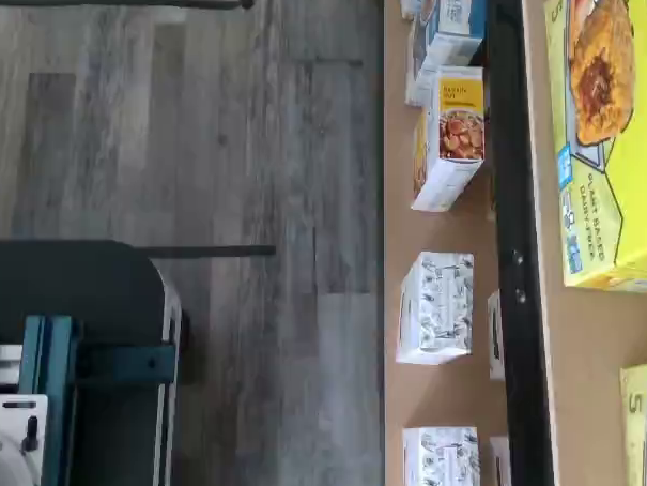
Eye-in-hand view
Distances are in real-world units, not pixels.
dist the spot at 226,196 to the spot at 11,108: 36 centimetres
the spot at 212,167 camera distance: 97 centimetres
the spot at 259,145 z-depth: 98 centimetres
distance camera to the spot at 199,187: 97 centimetres
